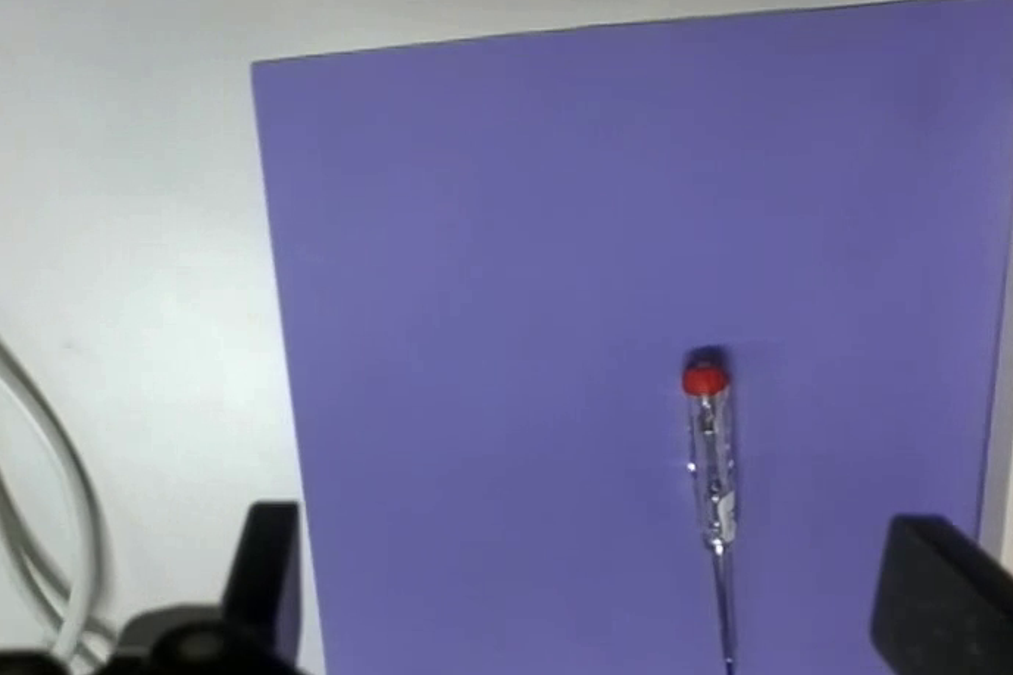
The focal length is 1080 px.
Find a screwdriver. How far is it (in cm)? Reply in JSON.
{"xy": [713, 477], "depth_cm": 40.3}
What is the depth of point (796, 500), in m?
0.411
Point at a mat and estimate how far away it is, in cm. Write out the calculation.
Location: (477, 303)
Opposite edges: (298, 452), (990, 394)
Apparent size = √((990 − 298)² + (452 − 394)²) = 694 px
Real size ≈ 25.6 cm
Distance from the camera = focal length × real size ÷ apparent size = 1080 × 25.6 ÷ 694 = 39.8 cm
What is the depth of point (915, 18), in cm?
35.2
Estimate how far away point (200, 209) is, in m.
0.398
